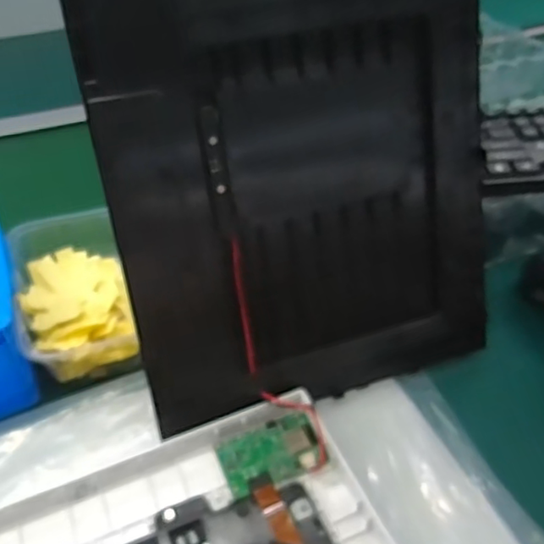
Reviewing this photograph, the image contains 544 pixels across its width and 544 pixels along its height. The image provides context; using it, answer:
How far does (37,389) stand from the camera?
414 millimetres

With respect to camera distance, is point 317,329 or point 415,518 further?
point 317,329

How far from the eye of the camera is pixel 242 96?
318 mm

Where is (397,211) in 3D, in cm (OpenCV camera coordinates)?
(8.2, -4.0, 37.7)

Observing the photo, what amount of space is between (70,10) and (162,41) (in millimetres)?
47

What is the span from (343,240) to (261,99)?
105mm

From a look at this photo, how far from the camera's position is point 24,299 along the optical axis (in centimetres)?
44.5

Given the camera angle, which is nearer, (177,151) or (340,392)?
(177,151)

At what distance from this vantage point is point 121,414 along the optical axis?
0.390 metres

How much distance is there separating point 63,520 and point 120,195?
0.633 ft

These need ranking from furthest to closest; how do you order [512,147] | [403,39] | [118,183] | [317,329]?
[512,147] > [317,329] > [403,39] > [118,183]

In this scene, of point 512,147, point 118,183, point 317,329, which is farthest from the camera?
point 512,147

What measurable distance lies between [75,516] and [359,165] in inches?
10.64

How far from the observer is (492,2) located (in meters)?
0.762

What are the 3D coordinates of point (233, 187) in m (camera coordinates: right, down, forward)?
(-0.023, -0.049, 0.328)

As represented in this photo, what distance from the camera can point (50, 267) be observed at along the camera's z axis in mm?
472

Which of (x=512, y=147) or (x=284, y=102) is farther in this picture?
(x=512, y=147)

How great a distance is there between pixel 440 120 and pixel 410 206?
0.057 meters

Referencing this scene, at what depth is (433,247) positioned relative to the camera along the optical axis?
0.390m

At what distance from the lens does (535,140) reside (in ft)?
1.657

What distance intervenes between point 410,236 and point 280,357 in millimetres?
118

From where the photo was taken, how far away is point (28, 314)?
43.6cm

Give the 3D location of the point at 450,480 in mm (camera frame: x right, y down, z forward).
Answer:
(107, 125, 358)
